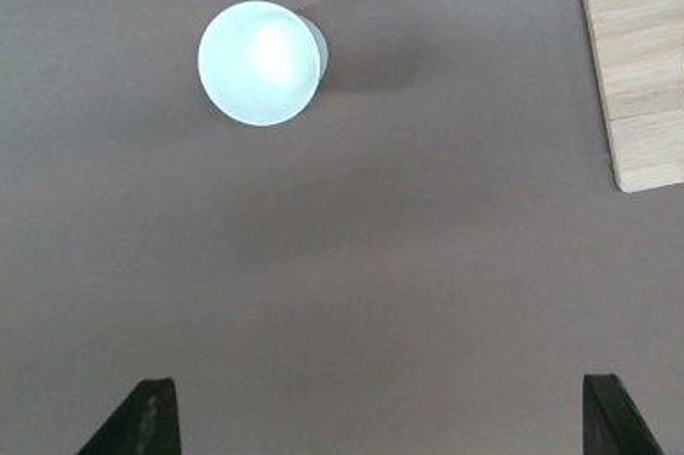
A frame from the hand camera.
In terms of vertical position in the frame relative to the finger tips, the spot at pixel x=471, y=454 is further down.
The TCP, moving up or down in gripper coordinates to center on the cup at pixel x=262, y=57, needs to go 7.7 centimeters up.
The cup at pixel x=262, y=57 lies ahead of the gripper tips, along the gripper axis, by 32.3 centimeters.
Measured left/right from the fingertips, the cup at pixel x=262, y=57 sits 9.9 centimeters left.
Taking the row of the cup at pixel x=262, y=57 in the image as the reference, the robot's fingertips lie below it.
